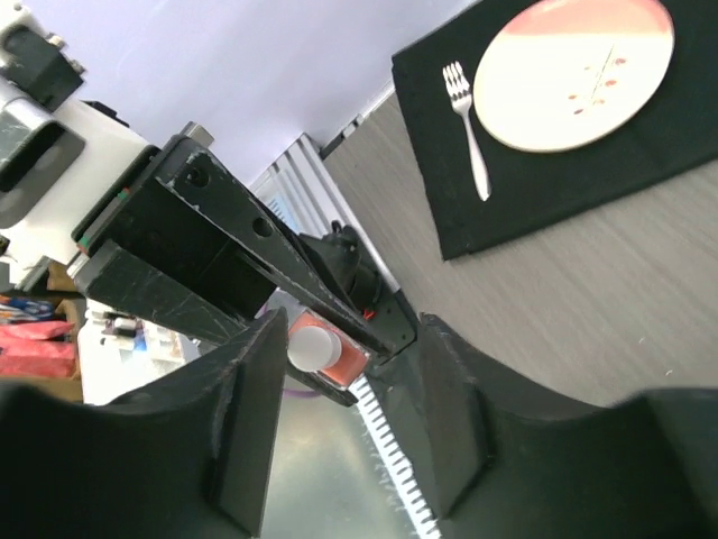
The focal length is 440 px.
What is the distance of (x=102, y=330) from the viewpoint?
0.814 meters

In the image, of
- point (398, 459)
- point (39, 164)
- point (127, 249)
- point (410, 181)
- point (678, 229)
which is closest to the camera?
point (39, 164)

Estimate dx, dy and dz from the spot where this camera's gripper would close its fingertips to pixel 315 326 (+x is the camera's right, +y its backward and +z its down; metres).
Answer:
(-0.015, -0.030, 0.005)

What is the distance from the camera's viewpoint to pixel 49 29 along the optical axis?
19.01 inches

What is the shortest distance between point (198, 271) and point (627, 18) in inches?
21.02

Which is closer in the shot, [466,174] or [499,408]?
[499,408]

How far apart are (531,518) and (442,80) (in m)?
0.617

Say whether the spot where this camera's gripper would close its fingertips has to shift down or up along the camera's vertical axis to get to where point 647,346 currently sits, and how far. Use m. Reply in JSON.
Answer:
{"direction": "down", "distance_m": 0.054}

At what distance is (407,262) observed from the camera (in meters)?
0.564

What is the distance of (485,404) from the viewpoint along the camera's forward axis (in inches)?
2.83

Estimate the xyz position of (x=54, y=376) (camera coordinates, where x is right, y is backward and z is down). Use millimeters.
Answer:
(-1614, -2291, 568)

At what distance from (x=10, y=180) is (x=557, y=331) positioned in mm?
450

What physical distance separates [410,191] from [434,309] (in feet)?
0.547

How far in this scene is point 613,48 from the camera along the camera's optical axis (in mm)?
476

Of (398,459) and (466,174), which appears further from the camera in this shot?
(466,174)

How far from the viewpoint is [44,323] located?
7.987ft

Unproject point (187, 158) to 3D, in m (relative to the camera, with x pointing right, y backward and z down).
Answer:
(-0.064, -0.163, -0.041)

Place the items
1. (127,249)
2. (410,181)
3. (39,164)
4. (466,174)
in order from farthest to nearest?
(410,181) > (466,174) > (127,249) > (39,164)

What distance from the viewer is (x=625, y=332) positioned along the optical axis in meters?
0.415

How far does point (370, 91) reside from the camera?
710 millimetres

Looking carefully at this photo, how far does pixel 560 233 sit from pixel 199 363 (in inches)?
17.89

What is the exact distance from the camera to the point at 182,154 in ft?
0.541

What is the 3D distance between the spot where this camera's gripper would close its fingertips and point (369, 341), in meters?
0.056

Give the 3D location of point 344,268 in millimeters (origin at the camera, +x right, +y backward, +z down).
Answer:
(-17, -471, 0)

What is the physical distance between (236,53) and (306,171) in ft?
0.649

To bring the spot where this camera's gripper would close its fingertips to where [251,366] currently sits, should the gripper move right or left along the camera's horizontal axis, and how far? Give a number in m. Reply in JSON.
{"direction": "left", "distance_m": 0.021}

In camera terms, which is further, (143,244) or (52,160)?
(143,244)
